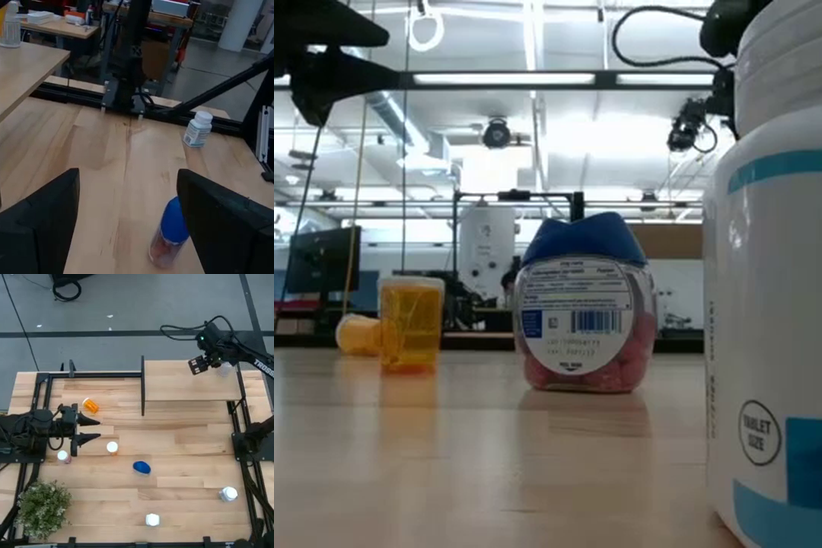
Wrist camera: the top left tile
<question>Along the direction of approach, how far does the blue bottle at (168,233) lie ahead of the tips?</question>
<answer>~5.8 inches.</answer>
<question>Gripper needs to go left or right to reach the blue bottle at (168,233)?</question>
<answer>Right.</answer>
